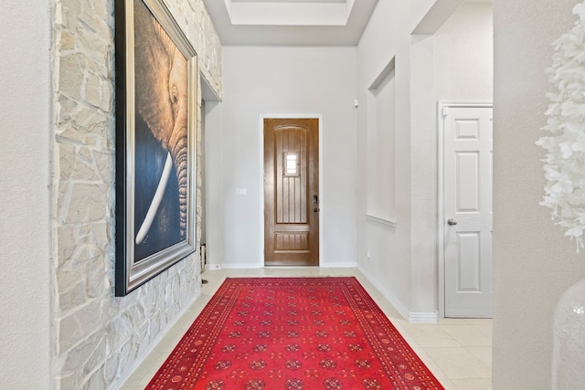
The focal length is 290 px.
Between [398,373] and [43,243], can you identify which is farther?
[398,373]

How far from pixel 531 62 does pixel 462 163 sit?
1.58m

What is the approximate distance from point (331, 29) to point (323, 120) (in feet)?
4.02

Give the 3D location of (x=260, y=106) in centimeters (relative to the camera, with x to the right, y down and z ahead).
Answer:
(-49, -135, 435)

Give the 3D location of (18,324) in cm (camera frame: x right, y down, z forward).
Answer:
(-107, 51, 111)

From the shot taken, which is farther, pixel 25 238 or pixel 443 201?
pixel 443 201

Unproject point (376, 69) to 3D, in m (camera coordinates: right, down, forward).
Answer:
(1.01, -1.51, 3.45)

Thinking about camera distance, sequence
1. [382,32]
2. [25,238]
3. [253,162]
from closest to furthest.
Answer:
1. [25,238]
2. [382,32]
3. [253,162]

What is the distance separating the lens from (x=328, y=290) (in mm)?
3322

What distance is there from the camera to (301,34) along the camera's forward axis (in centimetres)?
406

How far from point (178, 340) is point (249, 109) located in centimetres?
324

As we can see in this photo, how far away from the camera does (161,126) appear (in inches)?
82.7

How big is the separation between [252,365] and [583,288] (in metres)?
1.80

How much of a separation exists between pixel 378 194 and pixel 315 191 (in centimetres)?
108

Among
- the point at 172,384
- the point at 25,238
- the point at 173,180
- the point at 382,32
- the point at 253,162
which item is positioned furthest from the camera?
the point at 253,162

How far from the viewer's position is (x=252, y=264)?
4.36 meters

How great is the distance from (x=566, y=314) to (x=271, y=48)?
180 inches

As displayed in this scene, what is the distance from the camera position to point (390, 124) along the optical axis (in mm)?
3250

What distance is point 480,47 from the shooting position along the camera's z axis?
2.65 metres

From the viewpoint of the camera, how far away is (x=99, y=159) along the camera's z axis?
149 cm

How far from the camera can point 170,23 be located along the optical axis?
2230mm

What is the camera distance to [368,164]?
12.7 feet

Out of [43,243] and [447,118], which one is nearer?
[43,243]
